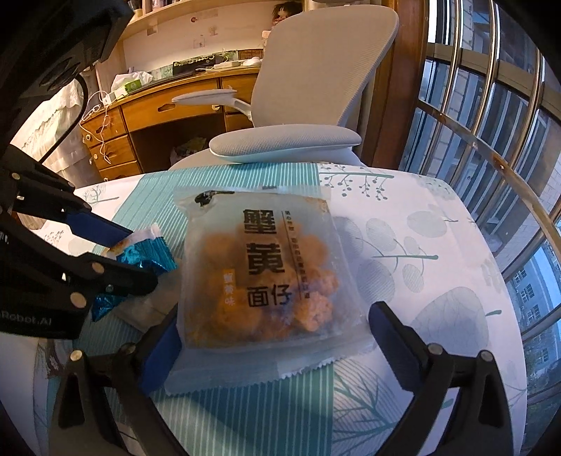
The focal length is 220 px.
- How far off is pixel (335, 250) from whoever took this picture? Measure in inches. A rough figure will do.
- About 4 in from the camera.
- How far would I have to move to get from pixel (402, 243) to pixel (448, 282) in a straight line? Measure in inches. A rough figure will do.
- It comes to 2 in.
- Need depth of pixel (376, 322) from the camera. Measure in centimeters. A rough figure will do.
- Roughly 10 cm from the viewpoint.
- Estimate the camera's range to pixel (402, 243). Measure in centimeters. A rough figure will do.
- Pixel (402, 243) sits about 16 cm away.
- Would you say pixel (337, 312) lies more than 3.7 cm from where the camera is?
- Yes.
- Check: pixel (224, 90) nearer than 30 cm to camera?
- No.
